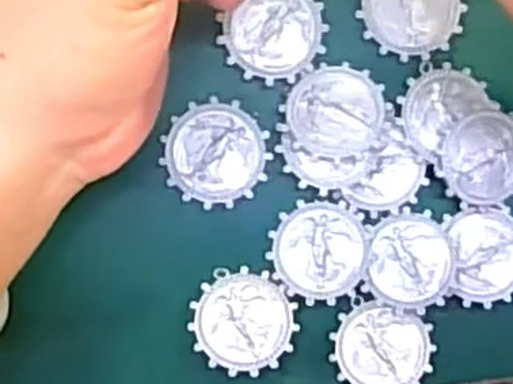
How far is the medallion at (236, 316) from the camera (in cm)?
28.7
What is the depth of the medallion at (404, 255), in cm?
29.1
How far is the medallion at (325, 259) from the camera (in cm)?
28.8
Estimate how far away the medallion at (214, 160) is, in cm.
28.0
